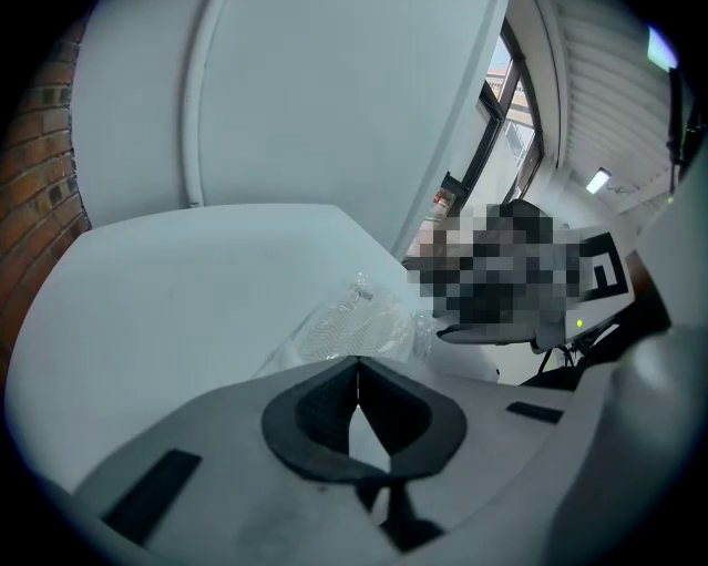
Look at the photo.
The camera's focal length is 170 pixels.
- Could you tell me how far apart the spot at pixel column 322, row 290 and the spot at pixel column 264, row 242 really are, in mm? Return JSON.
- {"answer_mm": 157}
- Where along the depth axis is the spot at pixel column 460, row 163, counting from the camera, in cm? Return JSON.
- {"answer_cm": 114.5}
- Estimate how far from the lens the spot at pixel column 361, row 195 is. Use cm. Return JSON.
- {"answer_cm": 62.3}
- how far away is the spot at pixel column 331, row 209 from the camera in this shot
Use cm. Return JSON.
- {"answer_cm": 49.2}
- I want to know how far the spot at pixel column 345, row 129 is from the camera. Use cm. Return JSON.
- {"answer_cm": 41.4}
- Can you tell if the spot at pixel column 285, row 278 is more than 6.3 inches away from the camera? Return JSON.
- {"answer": true}
